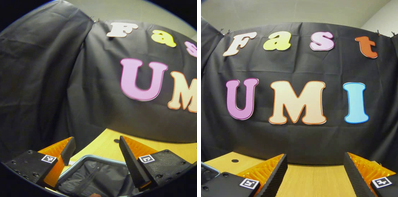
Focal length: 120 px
What's the depth to the table at column 313, row 190? 38.5 cm
I want to know how far the point at column 311, row 71 is from the camera. 77.2 cm
What is the depth value of the point at column 248, row 50? 83.5 cm
